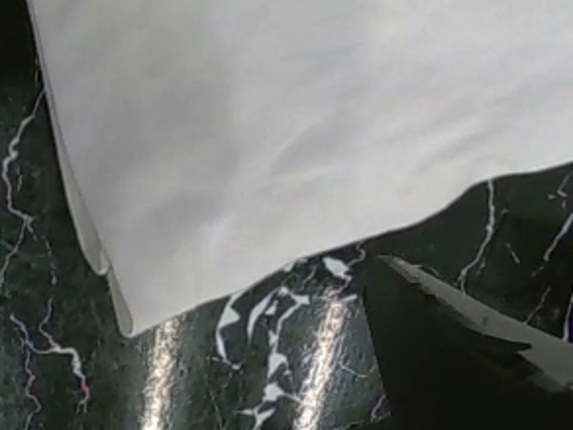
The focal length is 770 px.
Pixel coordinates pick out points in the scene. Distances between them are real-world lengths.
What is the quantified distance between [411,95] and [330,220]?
0.042m

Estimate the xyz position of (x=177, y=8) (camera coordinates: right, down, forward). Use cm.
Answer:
(-2.4, -4.5, 16.3)

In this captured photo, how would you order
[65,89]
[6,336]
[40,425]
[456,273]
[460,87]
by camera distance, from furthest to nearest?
[456,273]
[460,87]
[40,425]
[6,336]
[65,89]

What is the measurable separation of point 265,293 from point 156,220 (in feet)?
0.168

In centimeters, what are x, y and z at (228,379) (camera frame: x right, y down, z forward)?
(-1.8, 5.1, 24.0)

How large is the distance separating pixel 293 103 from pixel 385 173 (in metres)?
0.046

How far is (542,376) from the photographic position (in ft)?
0.313

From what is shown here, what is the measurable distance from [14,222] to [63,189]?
0.014 metres

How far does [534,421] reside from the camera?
3.65 inches

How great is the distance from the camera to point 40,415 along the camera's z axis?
204mm

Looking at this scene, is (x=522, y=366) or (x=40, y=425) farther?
(x=40, y=425)

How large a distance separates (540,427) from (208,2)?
0.368 ft

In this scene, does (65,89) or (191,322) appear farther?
(191,322)

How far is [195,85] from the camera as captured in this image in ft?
0.581

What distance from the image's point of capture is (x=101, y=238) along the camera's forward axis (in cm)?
18.5

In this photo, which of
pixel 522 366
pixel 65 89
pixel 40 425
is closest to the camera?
pixel 522 366

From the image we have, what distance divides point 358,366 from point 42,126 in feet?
0.510

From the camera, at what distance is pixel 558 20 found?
23.7 centimetres

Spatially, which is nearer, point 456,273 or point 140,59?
point 140,59

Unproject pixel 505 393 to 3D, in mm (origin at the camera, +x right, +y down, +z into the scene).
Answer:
(26, 22, 99)

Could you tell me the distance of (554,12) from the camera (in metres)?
0.234

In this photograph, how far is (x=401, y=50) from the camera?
20.6 cm

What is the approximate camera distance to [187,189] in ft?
0.630
